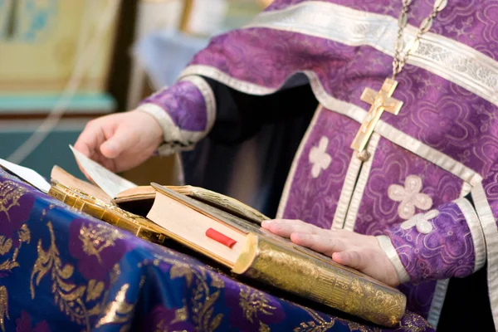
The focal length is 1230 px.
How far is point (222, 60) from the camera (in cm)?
204.8
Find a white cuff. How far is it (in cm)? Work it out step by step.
Location: (393, 257)
Edges: (380, 235), (406, 281)
Size in the image = √((406 − 380)² + (281 − 235)²) = 53 px
True size ≈ 7.1 cm
Depth = focal length × true size / size in the image = 1230 × 7.1 / 53 = 164.8 cm
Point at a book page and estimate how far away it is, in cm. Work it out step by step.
Location: (103, 175)
Edges: (69, 146), (124, 190)
Size in the image = √((124 − 69)² + (190 − 146)²) = 70 px
True size ≈ 9.9 cm
Depth = focal length × true size / size in the image = 1230 × 9.9 / 70 = 174.0 cm
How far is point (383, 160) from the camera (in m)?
1.83
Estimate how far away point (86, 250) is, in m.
1.37
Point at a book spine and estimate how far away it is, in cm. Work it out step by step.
Location: (325, 284)
Edges: (256, 257), (403, 312)
Size in the image = √((403 − 256)² + (312 − 257)²) = 157 px
True size ≈ 18.5 cm
Depth = focal length × true size / size in the image = 1230 × 18.5 / 157 = 144.9 cm
